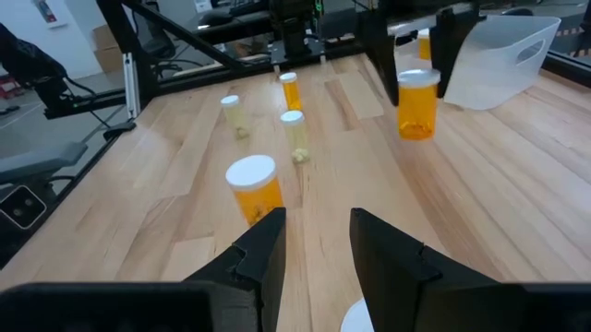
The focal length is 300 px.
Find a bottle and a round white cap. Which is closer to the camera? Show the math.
Bottle: pixel (292, 118), depth ≈ 34.1 cm
Round white cap: pixel (417, 77), depth ≈ 29.5 cm
Depths: 29.5 < 34.1
Answer: round white cap
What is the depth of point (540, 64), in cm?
40.7
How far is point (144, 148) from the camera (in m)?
0.497
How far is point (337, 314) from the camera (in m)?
0.212
